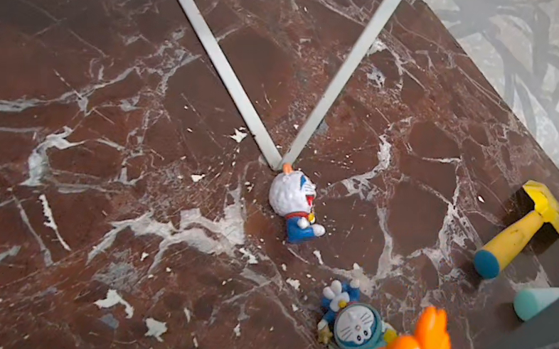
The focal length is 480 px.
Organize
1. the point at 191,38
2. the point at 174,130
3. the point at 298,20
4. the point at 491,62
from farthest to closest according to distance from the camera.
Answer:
the point at 491,62 > the point at 298,20 > the point at 191,38 > the point at 174,130

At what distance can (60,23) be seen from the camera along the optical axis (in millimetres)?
358

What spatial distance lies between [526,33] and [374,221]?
0.437 metres

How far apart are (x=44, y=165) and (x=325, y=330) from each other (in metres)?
0.172

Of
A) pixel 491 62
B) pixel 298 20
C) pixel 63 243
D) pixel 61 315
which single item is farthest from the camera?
pixel 491 62

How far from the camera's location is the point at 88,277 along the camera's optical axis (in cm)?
26.9

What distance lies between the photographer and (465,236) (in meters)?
0.404

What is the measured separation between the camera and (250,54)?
0.421 m

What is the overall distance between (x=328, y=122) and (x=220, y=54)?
3.82 inches

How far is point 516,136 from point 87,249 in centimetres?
48.5

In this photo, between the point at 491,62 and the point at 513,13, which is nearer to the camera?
the point at 513,13

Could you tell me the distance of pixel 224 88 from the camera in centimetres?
38.6

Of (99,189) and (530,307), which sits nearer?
(99,189)

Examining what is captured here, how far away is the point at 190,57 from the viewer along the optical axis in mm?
391

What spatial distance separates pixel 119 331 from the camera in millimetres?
259

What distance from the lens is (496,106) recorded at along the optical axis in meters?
0.577

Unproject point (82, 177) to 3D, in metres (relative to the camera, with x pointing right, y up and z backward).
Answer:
(-0.100, -0.002, -0.301)

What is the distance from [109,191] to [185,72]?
113mm

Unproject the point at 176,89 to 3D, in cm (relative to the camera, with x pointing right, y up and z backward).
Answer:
(-6.5, 5.4, -36.6)

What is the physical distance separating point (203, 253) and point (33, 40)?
0.522 feet

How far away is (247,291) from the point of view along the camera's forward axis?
29.5cm

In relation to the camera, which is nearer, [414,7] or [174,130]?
[174,130]

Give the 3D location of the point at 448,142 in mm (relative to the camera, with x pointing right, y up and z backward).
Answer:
(177, 32, -479)
